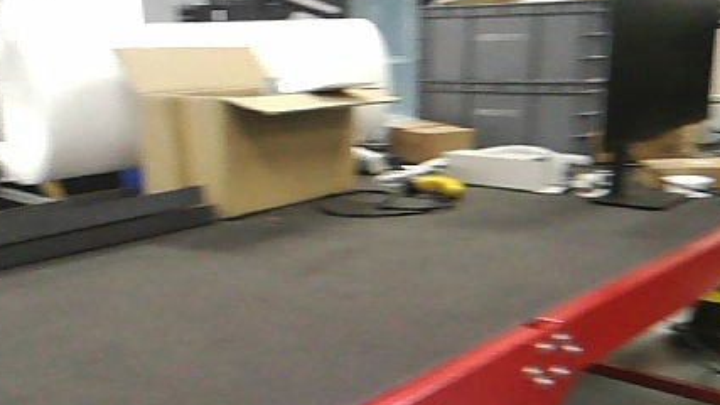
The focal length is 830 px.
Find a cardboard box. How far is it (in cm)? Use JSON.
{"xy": [258, 149], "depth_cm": 180.4}
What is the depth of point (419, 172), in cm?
212.1
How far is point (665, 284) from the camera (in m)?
1.36
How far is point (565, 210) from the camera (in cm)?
178.5
